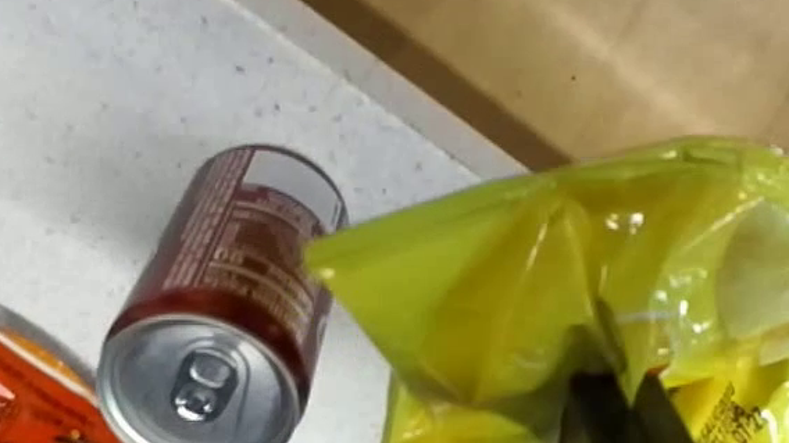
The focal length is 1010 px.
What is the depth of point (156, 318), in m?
0.256
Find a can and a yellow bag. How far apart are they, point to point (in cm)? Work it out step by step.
Can: pixel (224, 320), depth ≈ 25.6 cm
Yellow bag: pixel (618, 268), depth ≈ 16.1 cm
Offset across the image ≈ 8.3 cm
Depth offset = 25.6 - 16.1 = 9.5 cm
Distance = sqrt(offset across the image^2 + depth offset^2) = sqrt(8.3^2 + 9.5^2) = 12.6 cm
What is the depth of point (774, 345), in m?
0.164
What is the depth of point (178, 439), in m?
0.280
